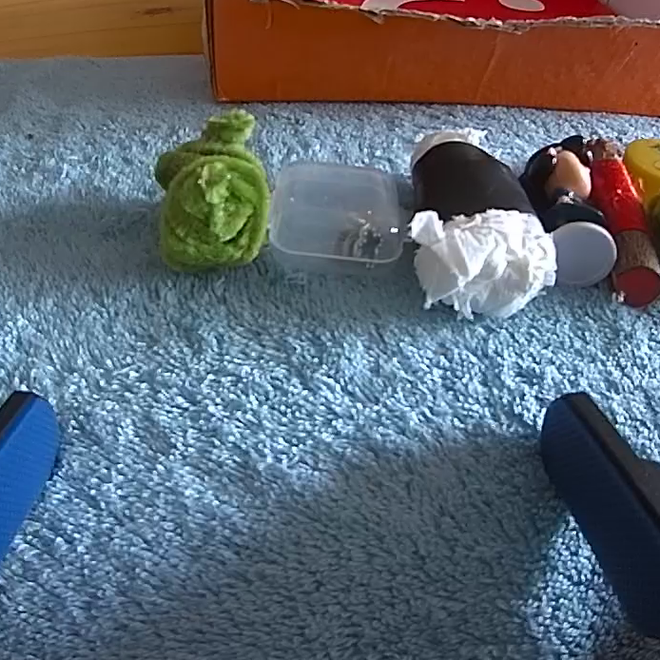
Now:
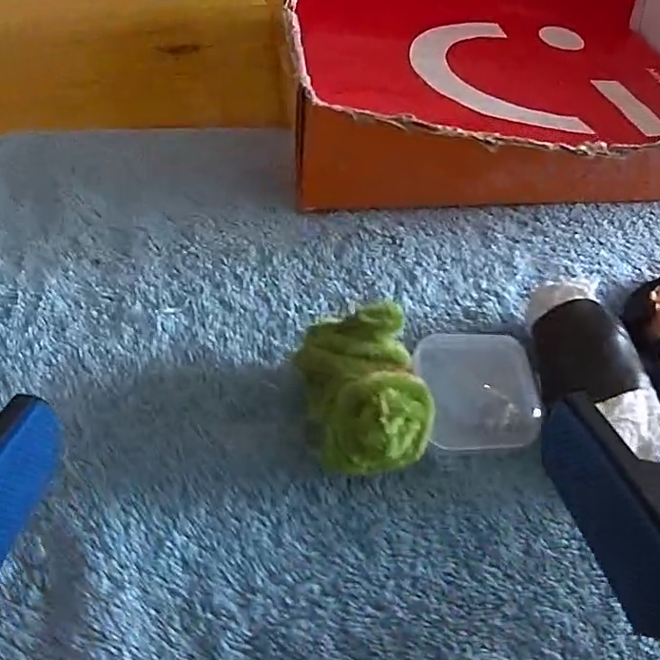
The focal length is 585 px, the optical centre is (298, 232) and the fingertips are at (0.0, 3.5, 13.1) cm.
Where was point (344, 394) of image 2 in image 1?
[178, 176]
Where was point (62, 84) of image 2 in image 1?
[44, 36]
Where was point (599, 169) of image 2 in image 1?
[503, 54]
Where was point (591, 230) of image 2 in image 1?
[508, 125]
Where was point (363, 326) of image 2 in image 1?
[213, 127]
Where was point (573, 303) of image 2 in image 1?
[451, 144]
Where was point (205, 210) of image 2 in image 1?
[134, 104]
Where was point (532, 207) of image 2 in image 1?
[447, 106]
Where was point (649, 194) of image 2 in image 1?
[579, 103]
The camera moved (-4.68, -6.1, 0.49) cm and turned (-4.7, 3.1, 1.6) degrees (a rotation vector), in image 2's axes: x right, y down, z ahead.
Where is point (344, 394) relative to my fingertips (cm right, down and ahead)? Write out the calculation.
In image 1: (178, 176)
Lens distortion: small
Corrected for the turn = (178, 176) rotated by (4.7, -3.1, -1.6) degrees = (141, 130)
Disparity in y = 130 - 394 = -264 px
Pixels from centre = 130 - 232 = -102 px
Depth = (focal length * move down - pixels from centre * move ahead) / disparity = (585 * (-6.1) - (-102) * 0.49) / (-264) = (-3568.5 - (-49.98)) / (-264) = -3518.52 / (-264) = 13.3 cm
Right of the camera = (x - centre x) * depth / focal length = (344 - 298) * 13.3 / 585 = 1.0 cm
Down from the camera = (y - centre y) * depth / focal length = (394 - 232) * 13.3 / 585 = 3.7 cm
From the fingertips = (right, down, depth) - fingertips = (1.0, 3.7, 13.3) - (0.0, 3.5, 13.1) = (1.0, 0.2, 0.2) cm
Between the fingers? yes
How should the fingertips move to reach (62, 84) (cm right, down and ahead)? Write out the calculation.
In image 1: (44, 36)
Lens distortion: too large to triangulate
Depth by eye ~ 29.5 cm
Right of the camera ~ -13.0 cm
Down from the camera ~ -8.1 cm
From the fingertips = (right, down, depth) - fingertips = (-13.0, -8.1, 29.5) - (0.0, 3.5, 13.1) = (-13.0, -11.6, 16.4) cm
Between the fingers? no
